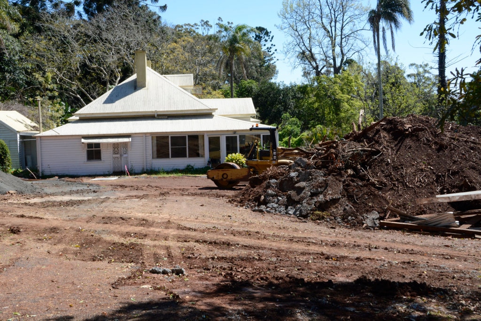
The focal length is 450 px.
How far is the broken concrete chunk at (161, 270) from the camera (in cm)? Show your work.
Endpoints: (148, 270), (171, 271)
Physical span ≈ 37.0 cm
Span in pixels = sqrt((171 - 148)^2 + (271 - 270)^2) = 23 px
Distance from the camera = focal length * physical span / span in pixels = 450 * 37.0 / 23 = 723.9 cm
